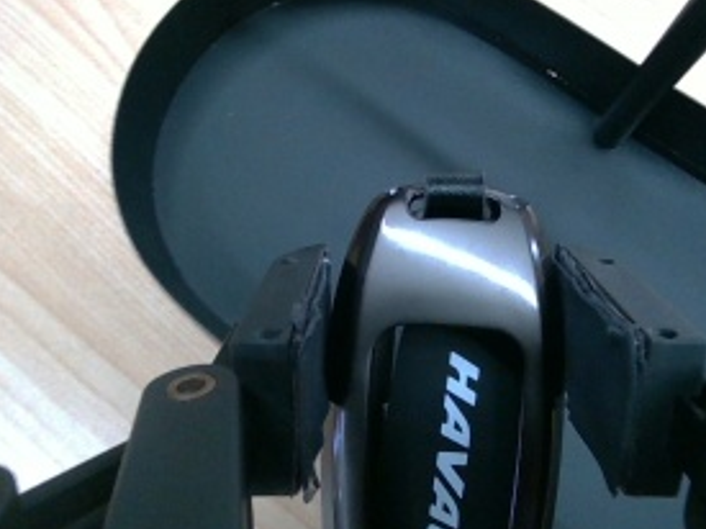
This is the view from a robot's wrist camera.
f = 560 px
The difference in camera distance, the point at [14, 329] minus the point at [586, 417], is 13.4 centimeters.
Seen from the camera, the point at [186, 258] lies at a depth of 21.3 centimeters.
The camera sees the point at [152, 350] at a depth of 20.7 centimeters.
The scene depth at the point at [160, 327] is 20.9 centimeters.
Of the point at [643, 214] and the point at [442, 468], the camera is farther from the point at [643, 214].
The 3D distance between the point at [152, 350] and the point at [160, 327] comes to 0.9 centimeters.
